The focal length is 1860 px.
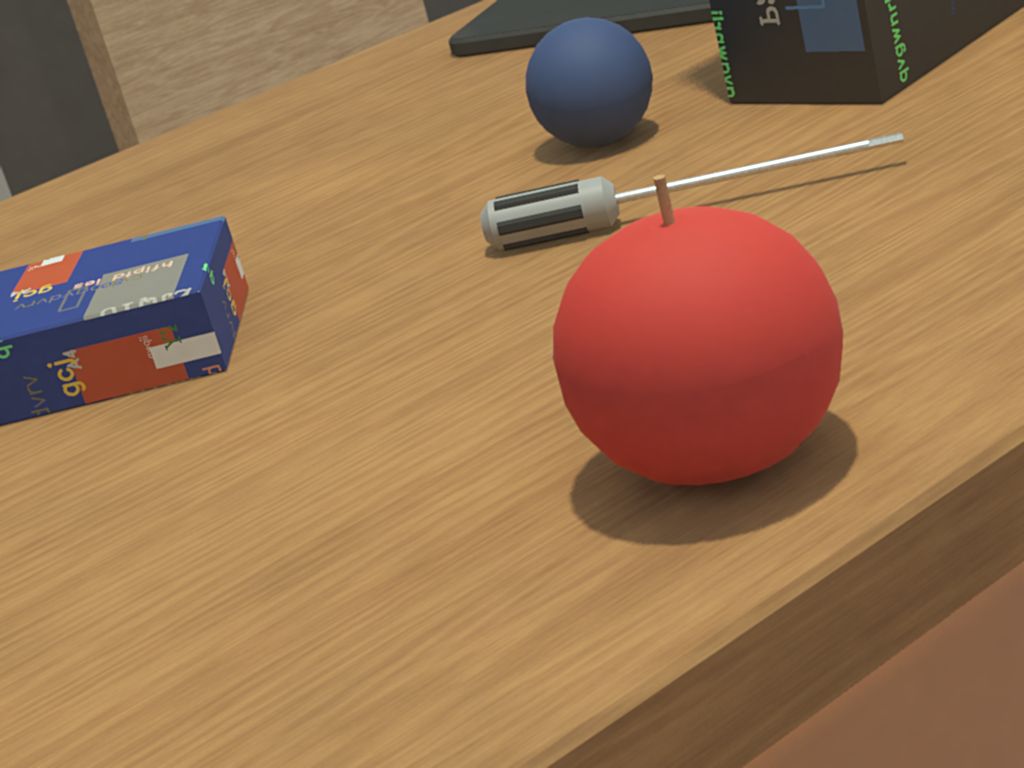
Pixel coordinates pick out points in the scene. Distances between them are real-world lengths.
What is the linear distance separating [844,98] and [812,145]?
3.6cm

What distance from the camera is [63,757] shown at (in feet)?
1.176

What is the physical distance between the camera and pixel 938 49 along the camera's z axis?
0.615 m

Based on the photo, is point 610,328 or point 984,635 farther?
point 984,635

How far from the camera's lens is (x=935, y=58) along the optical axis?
0.614 m

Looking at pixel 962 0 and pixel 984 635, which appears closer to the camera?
pixel 962 0

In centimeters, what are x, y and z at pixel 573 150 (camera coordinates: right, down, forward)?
(2.1, -7.9, 63.2)

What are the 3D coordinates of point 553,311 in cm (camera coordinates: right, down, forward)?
(1.1, -2.0, 50.4)

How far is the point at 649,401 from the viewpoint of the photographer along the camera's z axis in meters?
0.366

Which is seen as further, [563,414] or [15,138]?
[15,138]

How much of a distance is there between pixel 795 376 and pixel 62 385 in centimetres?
24.0

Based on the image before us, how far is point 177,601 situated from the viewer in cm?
40.5

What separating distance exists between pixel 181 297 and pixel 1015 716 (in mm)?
1313

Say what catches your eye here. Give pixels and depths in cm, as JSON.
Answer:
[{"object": "screwdriver", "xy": [602, 203], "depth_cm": 54.3}]

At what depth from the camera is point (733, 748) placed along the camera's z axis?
1.141ft

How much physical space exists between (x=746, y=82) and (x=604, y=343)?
28.0 centimetres

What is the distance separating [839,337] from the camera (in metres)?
0.379

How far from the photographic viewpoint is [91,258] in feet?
1.852
